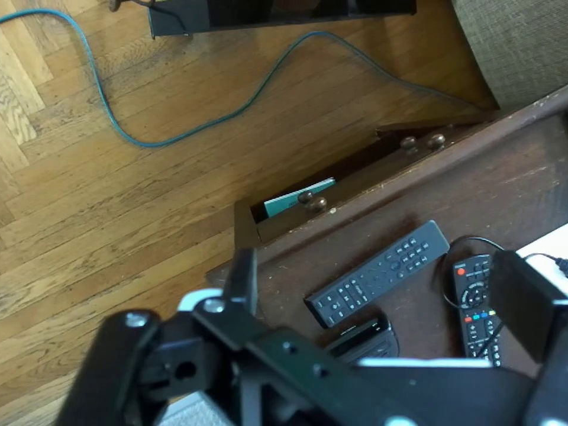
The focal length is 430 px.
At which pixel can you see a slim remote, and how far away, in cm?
x=380, y=273, 51.1 centimetres

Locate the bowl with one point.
I can't answer that: there isn't a bowl in the photo.

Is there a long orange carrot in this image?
no

